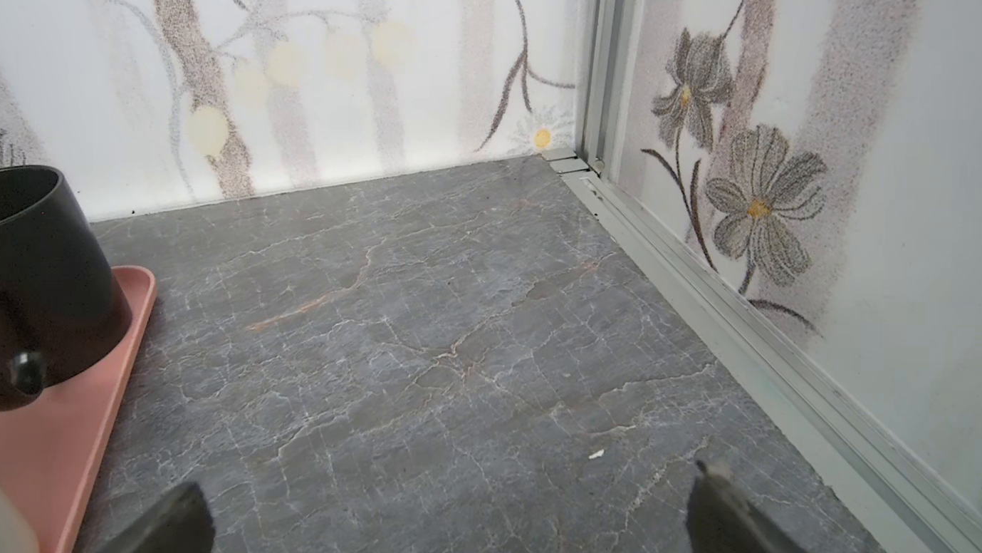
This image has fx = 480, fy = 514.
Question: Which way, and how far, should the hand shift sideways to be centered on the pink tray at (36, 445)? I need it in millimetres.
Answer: 210 mm to the left.

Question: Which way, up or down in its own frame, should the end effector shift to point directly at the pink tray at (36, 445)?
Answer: Down.

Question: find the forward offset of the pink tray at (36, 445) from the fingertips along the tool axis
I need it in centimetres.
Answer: 11.7 cm.

